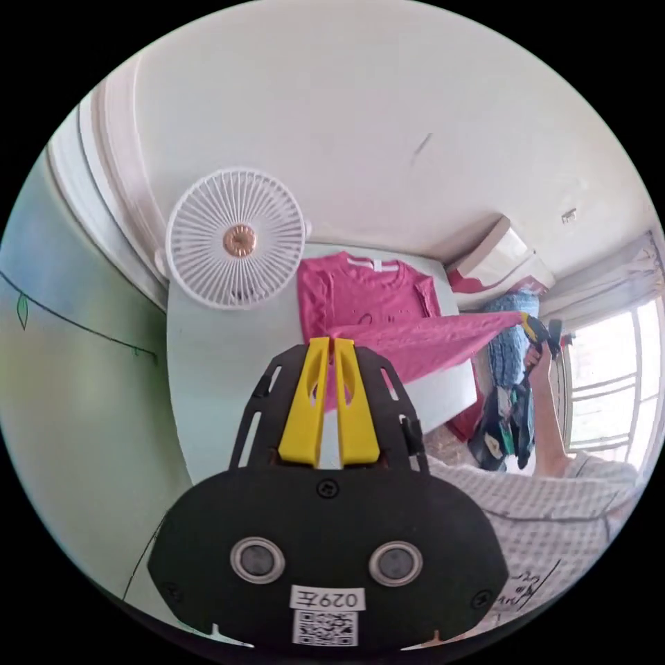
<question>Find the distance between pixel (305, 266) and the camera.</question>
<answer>Approx. 47 cm.</answer>
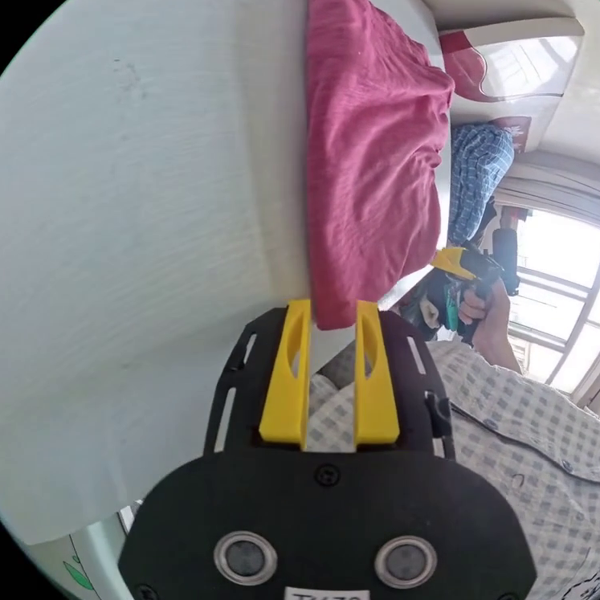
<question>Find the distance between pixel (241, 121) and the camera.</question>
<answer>Approx. 10 cm.</answer>
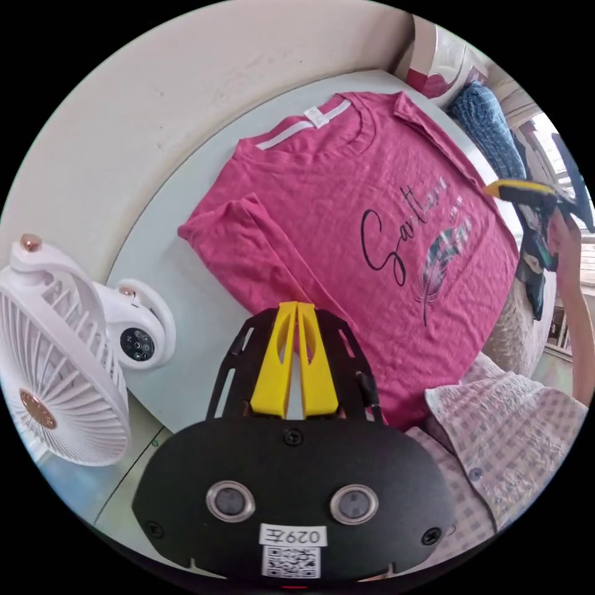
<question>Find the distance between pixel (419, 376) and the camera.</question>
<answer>Approx. 24 cm.</answer>
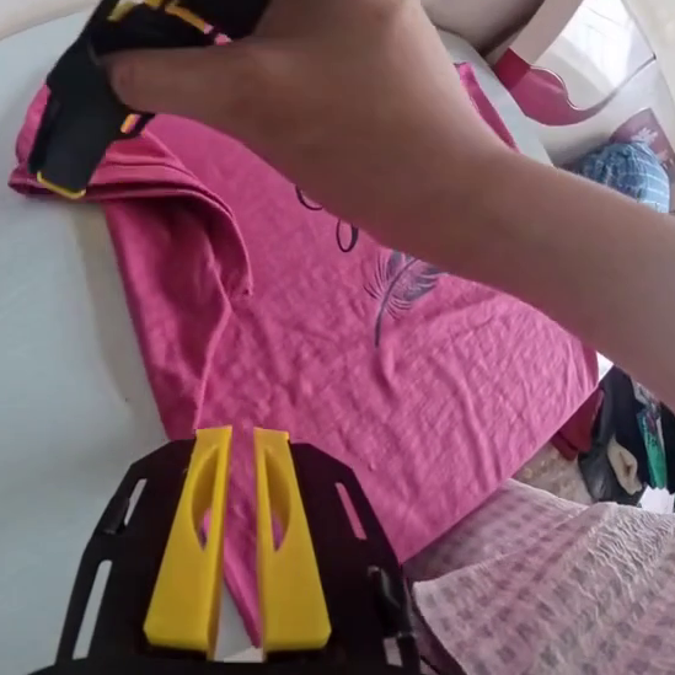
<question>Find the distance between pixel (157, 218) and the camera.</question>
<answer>Approx. 22 cm.</answer>
